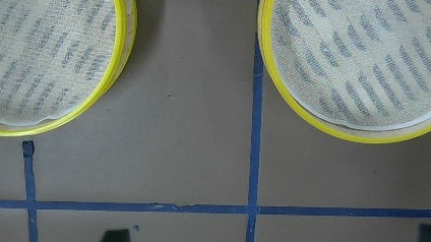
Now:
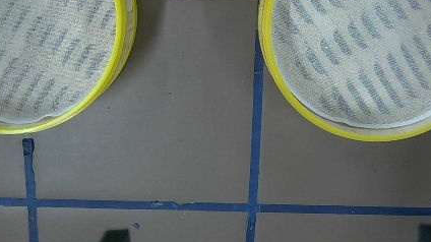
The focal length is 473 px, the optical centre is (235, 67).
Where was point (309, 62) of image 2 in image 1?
[308, 64]
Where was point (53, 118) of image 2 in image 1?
[53, 120]
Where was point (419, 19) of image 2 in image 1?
[418, 22]
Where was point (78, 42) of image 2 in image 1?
[78, 44]
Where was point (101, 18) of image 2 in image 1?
[101, 21]
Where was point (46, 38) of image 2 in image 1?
[46, 40]
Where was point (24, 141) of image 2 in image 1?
[24, 144]
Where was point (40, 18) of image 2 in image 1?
[40, 21]
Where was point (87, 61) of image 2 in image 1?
[87, 63]
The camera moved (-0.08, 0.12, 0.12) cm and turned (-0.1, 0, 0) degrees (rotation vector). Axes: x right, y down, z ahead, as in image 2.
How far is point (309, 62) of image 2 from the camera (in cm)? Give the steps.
Match in image 1: (308, 64)
Lens distortion: small
With the camera's turn undone = (308, 64) rotated by (0.1, 0, 0) degrees = (308, 63)
Parallax in x = 308 - 309 = -1 px, too small to triangulate
Depth ~ 47.1 cm
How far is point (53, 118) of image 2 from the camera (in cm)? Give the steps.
Match in image 1: (53, 120)
Lens distortion: small
With the camera's turn undone = (53, 120) rotated by (0.1, 0, 0) degrees = (53, 119)
Parallax in y = 119 - 118 = 1 px, too small to triangulate
Depth ~ 46.0 cm
